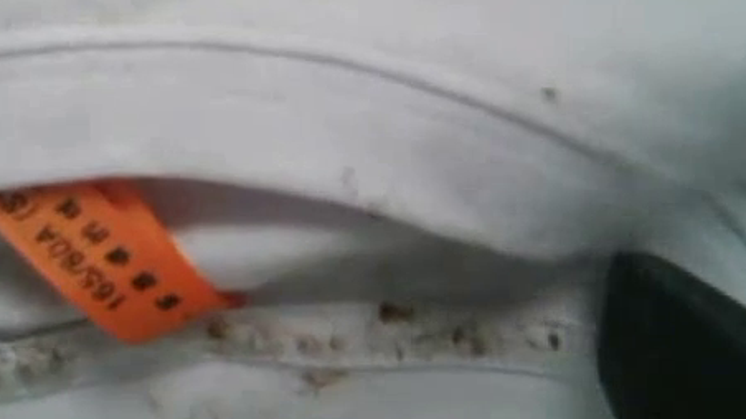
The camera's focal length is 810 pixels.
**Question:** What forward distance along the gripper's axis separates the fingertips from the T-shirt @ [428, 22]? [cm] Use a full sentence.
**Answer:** Along where the gripper points, the separation between its tips and the T-shirt @ [428, 22] is 0.7cm.

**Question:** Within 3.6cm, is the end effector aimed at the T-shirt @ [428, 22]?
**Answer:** No.

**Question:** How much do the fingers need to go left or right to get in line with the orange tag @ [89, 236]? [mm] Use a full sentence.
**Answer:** Measured sideways from the fingers, the position of the orange tag @ [89, 236] is 27mm to the left.

